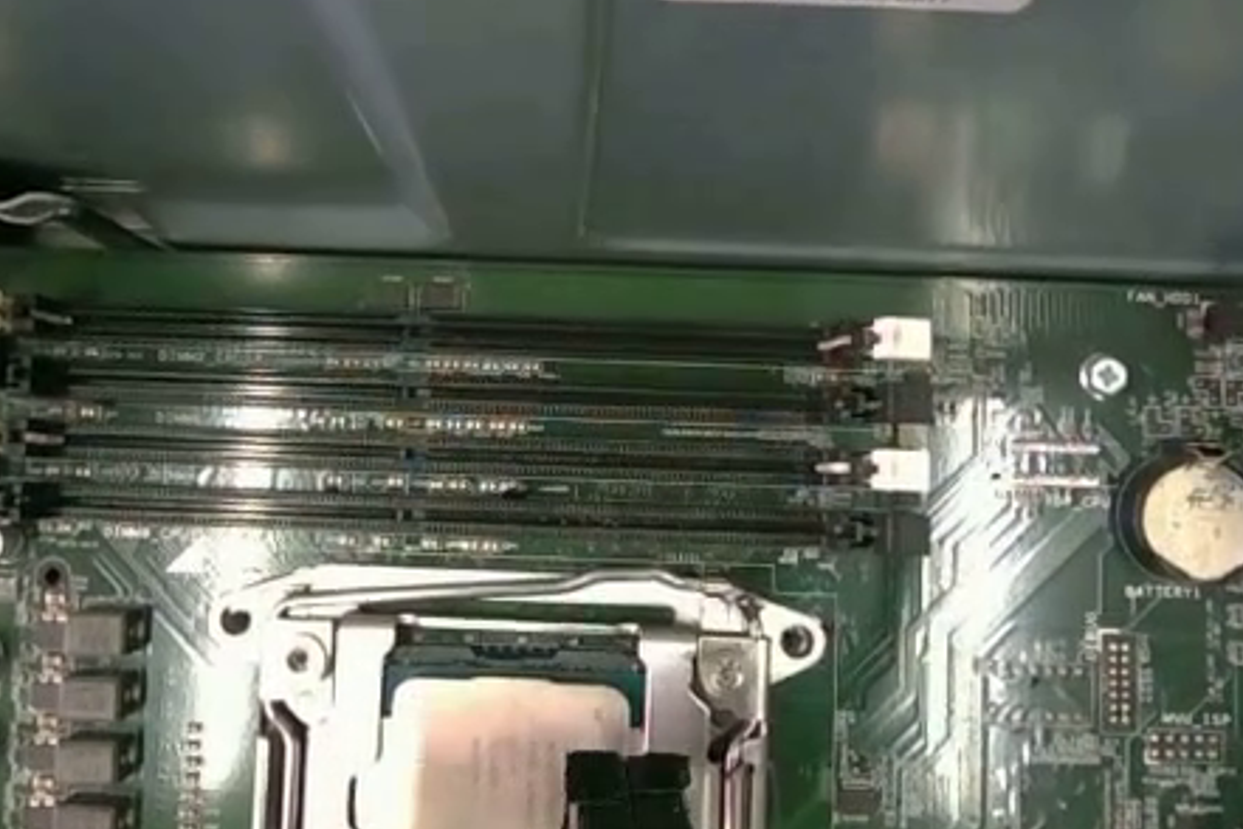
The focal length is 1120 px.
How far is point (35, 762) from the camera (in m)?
0.185
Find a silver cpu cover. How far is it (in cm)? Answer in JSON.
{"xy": [302, 726], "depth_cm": 18.3}
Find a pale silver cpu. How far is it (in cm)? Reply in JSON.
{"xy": [472, 768], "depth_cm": 17.8}
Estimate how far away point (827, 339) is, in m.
0.187
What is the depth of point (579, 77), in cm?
11.2
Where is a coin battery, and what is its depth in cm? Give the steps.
Pixel: (1188, 514)
Opposite edges: (1142, 566), (1239, 468)
Size in the image = √((1239 − 1142)² + (566 − 468)²) = 138 px
Actual size ≈ 2.3 cm
Depth = focal length × actual size / size in the image = 1120 × 2.3 / 138 = 18.7 cm
